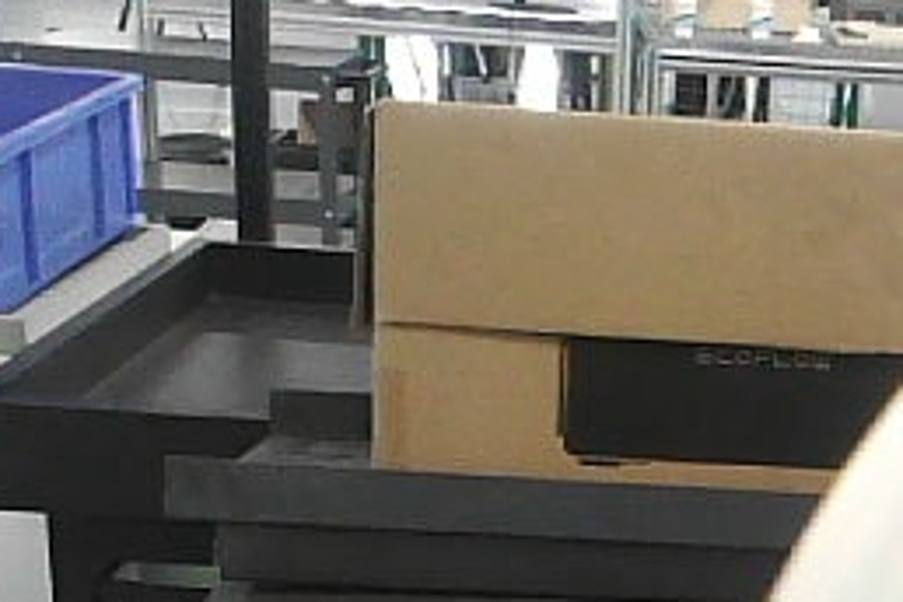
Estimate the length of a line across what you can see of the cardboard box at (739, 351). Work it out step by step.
Actual span ≈ 20.8 cm
Edges: (731, 485), (753, 128)
Span in the image = √((753 − 731)² + (485 − 128)²) = 358 px
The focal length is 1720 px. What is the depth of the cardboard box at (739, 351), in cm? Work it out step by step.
Distance = focal length × actual span / span in the image = 1720 × 20.8 / 358 = 99.9 cm
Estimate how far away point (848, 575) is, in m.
0.085
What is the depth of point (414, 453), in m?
1.016
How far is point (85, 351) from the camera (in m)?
1.534
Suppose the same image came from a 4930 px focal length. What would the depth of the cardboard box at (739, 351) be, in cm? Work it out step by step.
Distance = focal length × actual span / span in the image = 4930 × 20.8 / 358 = 286.4 cm
